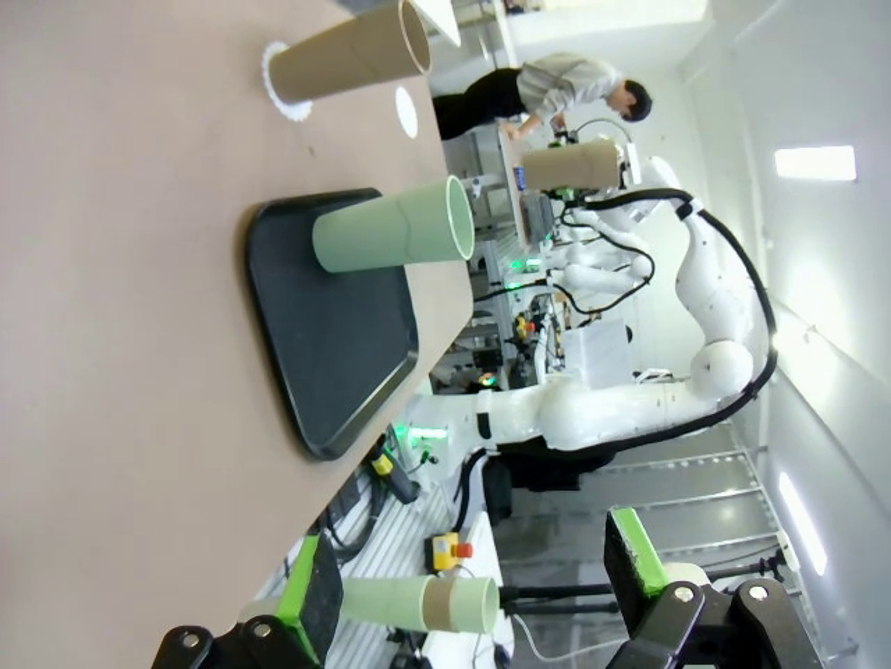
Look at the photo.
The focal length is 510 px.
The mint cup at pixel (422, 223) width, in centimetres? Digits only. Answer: 7.1
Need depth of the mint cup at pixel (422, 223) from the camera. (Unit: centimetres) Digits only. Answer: 47.5
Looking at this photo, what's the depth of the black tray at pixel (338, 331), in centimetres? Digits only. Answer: 56.3
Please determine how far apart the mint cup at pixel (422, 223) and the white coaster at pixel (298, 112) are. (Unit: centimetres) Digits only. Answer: 21.0
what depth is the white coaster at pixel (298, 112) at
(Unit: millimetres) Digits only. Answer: 517
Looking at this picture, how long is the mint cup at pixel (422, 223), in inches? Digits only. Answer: 6.7
